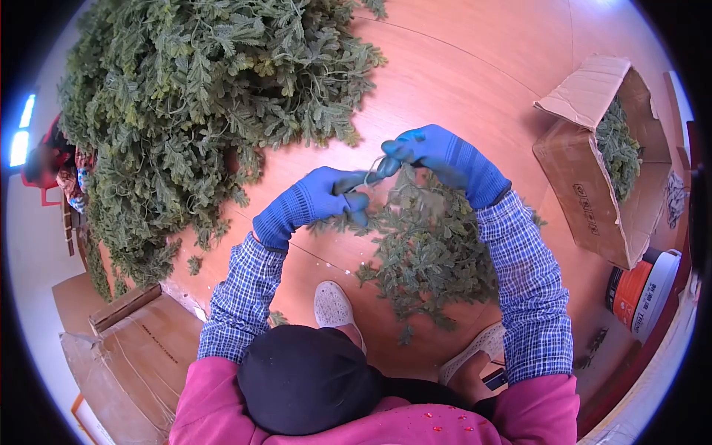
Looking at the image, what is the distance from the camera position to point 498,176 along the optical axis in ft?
0.75

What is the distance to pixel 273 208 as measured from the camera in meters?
0.27

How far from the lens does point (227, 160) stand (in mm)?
497

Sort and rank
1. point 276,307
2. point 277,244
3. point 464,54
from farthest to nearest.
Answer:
1. point 276,307
2. point 464,54
3. point 277,244

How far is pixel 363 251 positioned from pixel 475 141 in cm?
35.0

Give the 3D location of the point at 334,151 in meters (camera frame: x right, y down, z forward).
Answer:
(-0.051, -0.157, 0.482)

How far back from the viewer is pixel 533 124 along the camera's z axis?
0.37 meters

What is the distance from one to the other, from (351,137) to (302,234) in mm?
254

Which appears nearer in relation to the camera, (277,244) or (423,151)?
(423,151)

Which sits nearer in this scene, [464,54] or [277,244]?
[277,244]

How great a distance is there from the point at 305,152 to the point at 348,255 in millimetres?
255

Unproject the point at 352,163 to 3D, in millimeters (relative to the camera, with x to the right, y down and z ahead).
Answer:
(-12, -129, 484)

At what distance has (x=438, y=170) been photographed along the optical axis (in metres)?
0.26

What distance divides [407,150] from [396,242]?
0.24 metres

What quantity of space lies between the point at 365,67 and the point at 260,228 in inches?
15.03

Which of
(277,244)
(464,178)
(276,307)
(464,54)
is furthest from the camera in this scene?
(276,307)

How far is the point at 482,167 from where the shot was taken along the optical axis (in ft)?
0.76

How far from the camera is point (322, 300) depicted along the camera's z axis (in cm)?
51.5

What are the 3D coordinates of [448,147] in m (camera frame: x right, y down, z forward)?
(0.104, -0.088, 0.240)

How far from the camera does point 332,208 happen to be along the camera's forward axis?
0.949 feet

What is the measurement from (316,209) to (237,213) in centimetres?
40.2

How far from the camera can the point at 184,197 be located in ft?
1.64

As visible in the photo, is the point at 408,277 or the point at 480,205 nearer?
the point at 480,205
